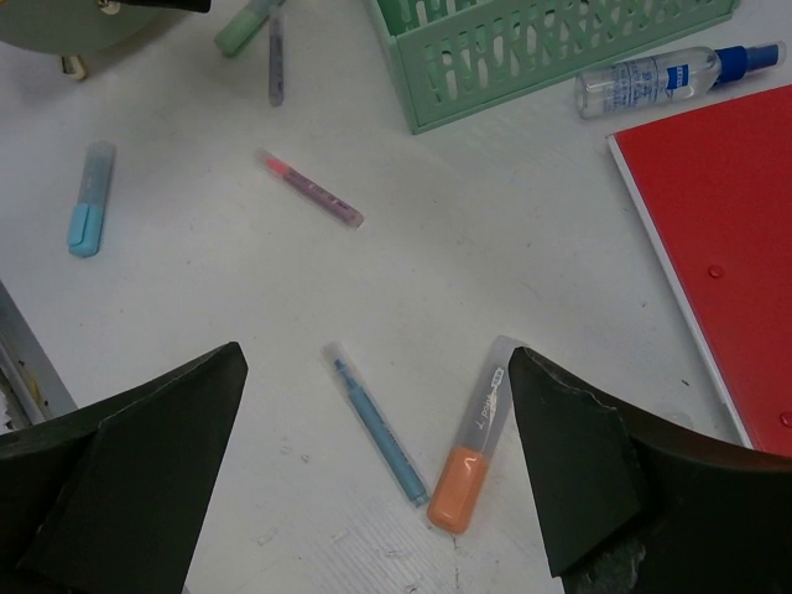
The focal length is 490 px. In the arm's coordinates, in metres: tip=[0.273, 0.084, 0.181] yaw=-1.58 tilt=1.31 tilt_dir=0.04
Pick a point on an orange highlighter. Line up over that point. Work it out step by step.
Orange highlighter: at (470, 459)
Where the gripper would land: (440, 438)
Gap right in the image: about 0.018 m
Gap up in the image: about -0.015 m
Image right, in the arm's axes = (cos(yaw), sin(yaw)) = (cos(-1.58), sin(-1.58)) = (-0.009, -1.000)
Image up, in the arm's axes = (-sin(yaw), cos(yaw)) = (1.000, -0.009)
Move = gap right * image right + gap up * image up = 0.018 * (-0.009, -1.000) + (-0.015) * (1.000, -0.009) = (-0.015, -0.018) m
New position = tip + move = (0.273, 0.084) + (-0.015, -0.018) = (0.258, 0.066) m
Length of the move = sqrt((-0.015)^2 + (-0.018)^2) = 0.023 m
Lined up already (within 0.02 m)? 0.023 >= 0.02, so no
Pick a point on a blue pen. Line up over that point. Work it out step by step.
Blue pen: at (378, 427)
Where the gripper would land: (440, 438)
Gap right in the image: about -0.038 m
Gap up in the image: about 0.007 m
Image right, in the arm's axes = (cos(yaw), sin(yaw)) = (cos(-1.58), sin(-1.58)) = (-0.009, -1.000)
Image up, in the arm's axes = (-sin(yaw), cos(yaw)) = (1.000, -0.009)
Move = gap right * image right + gap up * image up = -0.038 * (-0.009, -1.000) + 0.007 * (1.000, -0.009) = (0.007, 0.038) m
New position = tip + move = (0.273, 0.084) + (0.007, 0.038) = (0.280, 0.122) m
Length of the move = sqrt(0.007^2 + 0.038^2) = 0.039 m
Lined up already (within 0.02 m)? 0.039 >= 0.02, so no
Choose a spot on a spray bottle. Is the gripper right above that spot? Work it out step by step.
Spray bottle: at (675, 77)
Where the gripper would land: (440, 438)
Gap right in the image: about 0.172 m
Gap up in the image: about 0.227 m
Image right, in the arm's axes = (cos(yaw), sin(yaw)) = (cos(-1.58), sin(-1.58)) = (-0.009, -1.000)
Image up, in the arm's axes = (-sin(yaw), cos(yaw)) = (1.000, -0.009)
Move = gap right * image right + gap up * image up = 0.172 * (-0.009, -1.000) + 0.227 * (1.000, -0.009) = (0.225, -0.174) m
New position = tip + move = (0.273, 0.084) + (0.225, -0.174) = (0.498, -0.090) m
Length of the move = sqrt(0.225^2 + (-0.174)^2) = 0.284 m
Lined up (within 0.02 m)? 0.284 >= 0.02, so no
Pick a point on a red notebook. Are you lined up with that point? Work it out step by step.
Red notebook: at (730, 248)
Where the gripper would land: (440, 438)
Gap right in the image: about 0.179 m
Gap up in the image: about 0.101 m
Image right, in the arm's axes = (cos(yaw), sin(yaw)) = (cos(-1.58), sin(-1.58)) = (-0.009, -1.000)
Image up, in the arm's axes = (-sin(yaw), cos(yaw)) = (1.000, -0.009)
Move = gap right * image right + gap up * image up = 0.179 * (-0.009, -1.000) + 0.101 * (1.000, -0.009) = (0.099, -0.180) m
New position = tip + move = (0.273, 0.084) + (0.099, -0.180) = (0.372, -0.096) m
Length of the move = sqrt(0.099^2 + (-0.180)^2) = 0.205 m
Lined up (within 0.02 m)? 0.205 >= 0.02, so no
